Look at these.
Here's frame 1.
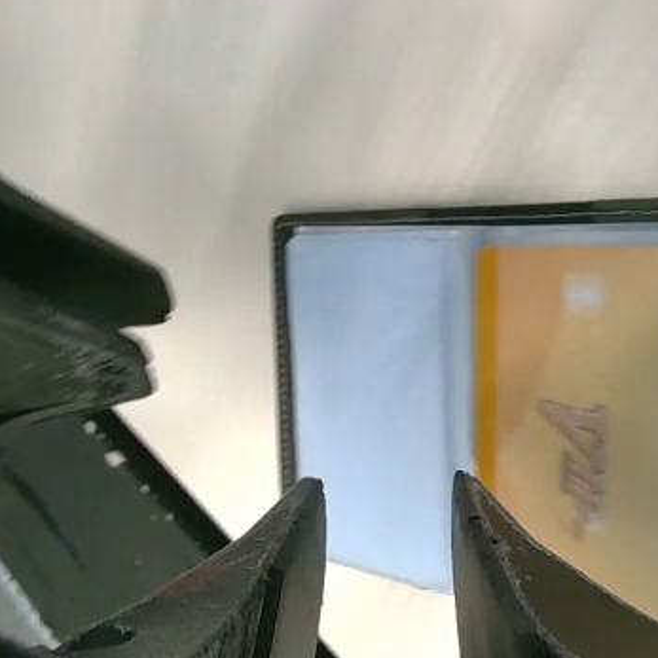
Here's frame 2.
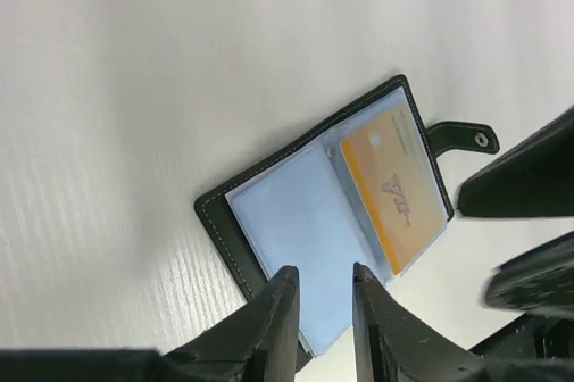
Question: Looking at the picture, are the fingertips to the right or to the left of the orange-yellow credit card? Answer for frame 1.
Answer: left

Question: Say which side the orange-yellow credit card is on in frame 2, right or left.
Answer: right

